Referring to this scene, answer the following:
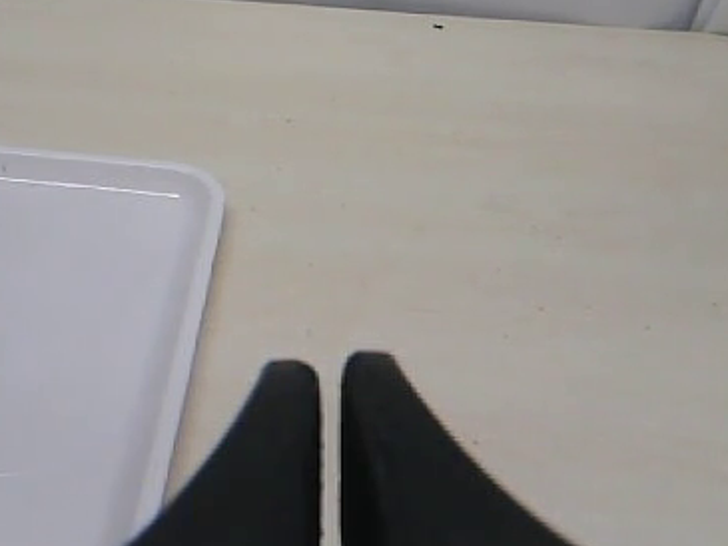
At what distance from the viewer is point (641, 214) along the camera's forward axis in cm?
50.7

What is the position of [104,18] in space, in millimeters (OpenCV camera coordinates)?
(-168, -164, 617)

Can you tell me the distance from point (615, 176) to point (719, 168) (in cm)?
6.3

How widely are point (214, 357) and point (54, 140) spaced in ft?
0.602

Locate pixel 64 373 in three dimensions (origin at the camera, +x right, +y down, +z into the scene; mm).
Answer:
(-113, 38, 368)

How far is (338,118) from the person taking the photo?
0.549 meters

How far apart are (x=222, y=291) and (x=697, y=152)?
29.6 centimetres

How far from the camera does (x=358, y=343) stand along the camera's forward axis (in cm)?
40.3

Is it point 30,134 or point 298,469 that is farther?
point 30,134

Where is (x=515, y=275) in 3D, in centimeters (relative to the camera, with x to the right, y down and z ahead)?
(6.8, 0.1, 45.4)

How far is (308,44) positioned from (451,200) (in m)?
0.185

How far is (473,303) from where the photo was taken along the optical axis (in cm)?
43.3

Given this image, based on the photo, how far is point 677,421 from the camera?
395mm

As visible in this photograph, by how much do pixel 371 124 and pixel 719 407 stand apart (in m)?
0.239

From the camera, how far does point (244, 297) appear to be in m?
0.417

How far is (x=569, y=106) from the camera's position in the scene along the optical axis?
1.946ft

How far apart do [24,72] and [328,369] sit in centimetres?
29.2

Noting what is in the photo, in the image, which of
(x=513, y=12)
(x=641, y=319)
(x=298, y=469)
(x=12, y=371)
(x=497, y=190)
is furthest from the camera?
(x=513, y=12)

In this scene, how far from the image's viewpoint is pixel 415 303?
16.85 inches

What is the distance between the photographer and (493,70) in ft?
2.030

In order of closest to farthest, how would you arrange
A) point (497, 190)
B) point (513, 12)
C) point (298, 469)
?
1. point (298, 469)
2. point (497, 190)
3. point (513, 12)

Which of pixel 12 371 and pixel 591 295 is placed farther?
pixel 591 295

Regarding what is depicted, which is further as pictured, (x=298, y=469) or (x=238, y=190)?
(x=238, y=190)
